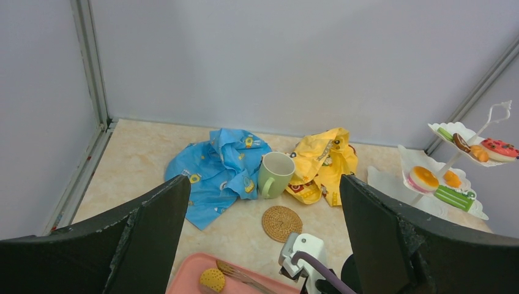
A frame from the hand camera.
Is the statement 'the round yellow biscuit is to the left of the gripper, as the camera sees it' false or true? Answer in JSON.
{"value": "true"}

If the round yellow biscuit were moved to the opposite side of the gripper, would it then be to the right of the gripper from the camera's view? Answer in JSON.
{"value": "yes"}

